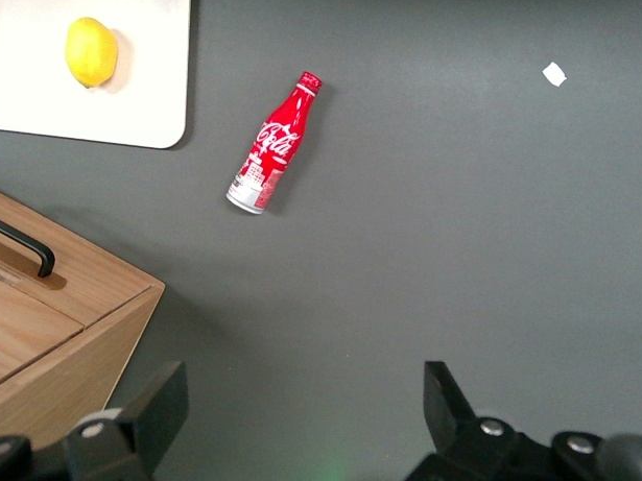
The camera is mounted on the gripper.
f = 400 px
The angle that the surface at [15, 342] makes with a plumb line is 1 deg.
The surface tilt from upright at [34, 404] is 1 deg.
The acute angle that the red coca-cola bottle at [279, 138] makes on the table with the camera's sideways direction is 60 deg.
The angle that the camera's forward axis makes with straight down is 13 deg.
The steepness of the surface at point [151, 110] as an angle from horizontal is 0 deg.
